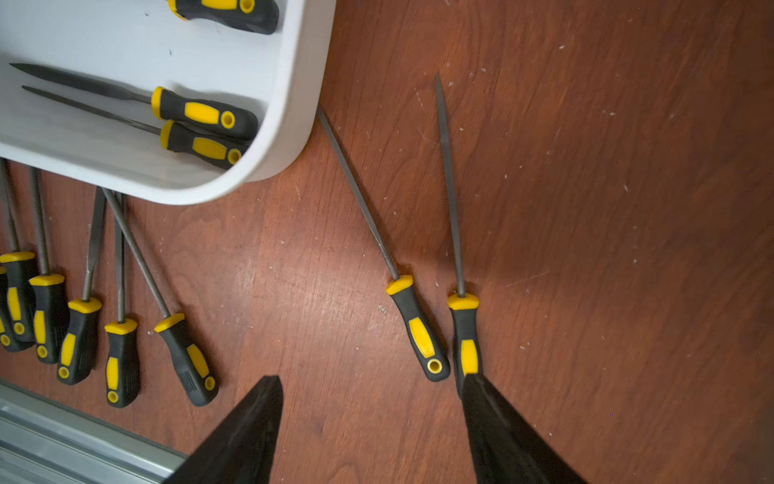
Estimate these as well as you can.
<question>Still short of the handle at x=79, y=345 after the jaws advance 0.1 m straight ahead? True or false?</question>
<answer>False</answer>
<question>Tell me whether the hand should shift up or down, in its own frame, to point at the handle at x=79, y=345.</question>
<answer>Down</answer>
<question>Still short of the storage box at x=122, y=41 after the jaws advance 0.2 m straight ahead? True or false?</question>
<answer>False</answer>
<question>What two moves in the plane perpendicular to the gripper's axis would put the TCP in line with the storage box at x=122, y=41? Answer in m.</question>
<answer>0.151 m left, then 0.114 m up</answer>
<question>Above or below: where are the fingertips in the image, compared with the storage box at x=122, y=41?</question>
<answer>Below</answer>
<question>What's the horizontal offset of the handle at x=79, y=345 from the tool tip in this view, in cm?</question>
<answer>21.2 cm left</answer>
